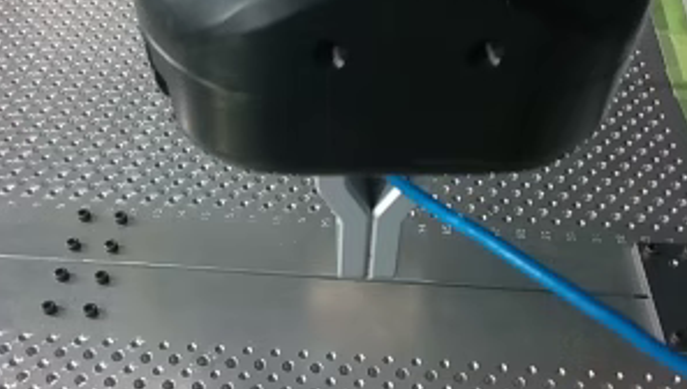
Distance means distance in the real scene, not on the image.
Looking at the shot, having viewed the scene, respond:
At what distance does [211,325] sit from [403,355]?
0.459 ft

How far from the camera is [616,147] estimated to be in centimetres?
65.6

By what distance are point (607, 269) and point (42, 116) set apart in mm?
511

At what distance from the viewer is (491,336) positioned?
51.1cm

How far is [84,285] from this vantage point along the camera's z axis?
0.522 m

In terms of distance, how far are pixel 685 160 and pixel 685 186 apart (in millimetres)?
33

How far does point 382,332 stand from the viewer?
50.9 cm

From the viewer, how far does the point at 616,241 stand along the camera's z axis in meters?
0.578

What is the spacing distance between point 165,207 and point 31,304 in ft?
0.425

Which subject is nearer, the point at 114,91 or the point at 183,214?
the point at 183,214

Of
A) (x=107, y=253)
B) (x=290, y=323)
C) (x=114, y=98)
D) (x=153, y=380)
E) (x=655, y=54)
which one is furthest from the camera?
(x=655, y=54)

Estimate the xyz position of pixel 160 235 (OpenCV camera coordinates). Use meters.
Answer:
(-0.147, 0.033, 0.559)

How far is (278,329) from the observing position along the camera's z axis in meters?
0.505

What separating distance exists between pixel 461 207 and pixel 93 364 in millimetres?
316

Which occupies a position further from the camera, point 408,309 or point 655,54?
point 655,54

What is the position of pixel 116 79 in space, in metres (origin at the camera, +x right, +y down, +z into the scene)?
(-0.223, -0.112, 0.689)

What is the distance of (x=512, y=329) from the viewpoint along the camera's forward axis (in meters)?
0.516

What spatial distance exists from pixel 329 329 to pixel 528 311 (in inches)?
5.89

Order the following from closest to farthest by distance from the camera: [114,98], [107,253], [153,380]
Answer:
[153,380], [107,253], [114,98]

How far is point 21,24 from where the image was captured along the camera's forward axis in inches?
29.28

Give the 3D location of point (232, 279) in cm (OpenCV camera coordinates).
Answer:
(-8.5, 6.5, 53.4)

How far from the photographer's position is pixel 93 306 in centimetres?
50.5
